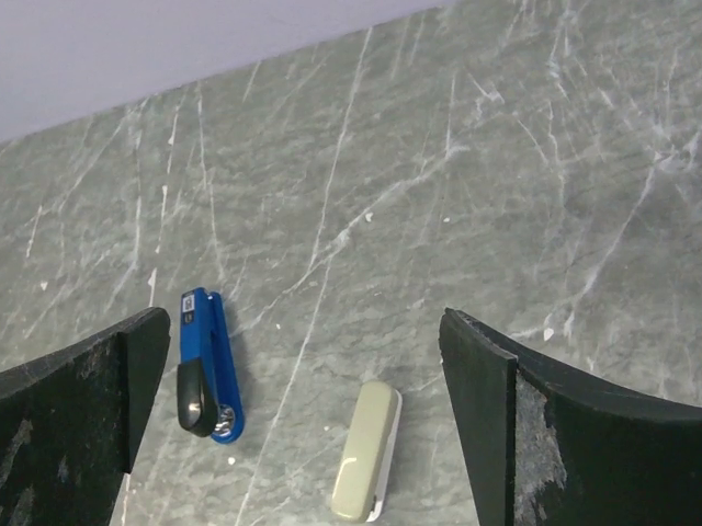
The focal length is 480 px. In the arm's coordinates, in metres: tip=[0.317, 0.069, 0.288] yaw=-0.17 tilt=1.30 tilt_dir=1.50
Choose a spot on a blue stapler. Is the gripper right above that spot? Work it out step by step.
Blue stapler: at (211, 415)
Spot straight below the gripper: (437, 410)
Error right in the picture ≈ -0.185 m
Error up in the picture ≈ -0.002 m
Picture right, in the arm's axes = (cos(yaw), sin(yaw)) = (cos(-0.17), sin(-0.17)) = (0.986, -0.169)
Picture up, in the arm's axes = (-sin(yaw), cos(yaw)) = (0.169, 0.986)
Move = error right × picture right + error up × picture up = -0.185 × (0.986, -0.169) + (-0.002) × (0.169, 0.986) = (-0.183, 0.029) m
New position = tip + move = (0.317, 0.069) + (-0.183, 0.029) = (0.134, 0.098) m
Length of the move = √((-0.183)² + 0.029²) = 0.185 m
Lined up (within 0.02 m)? 0.185 ≥ 0.02, so no
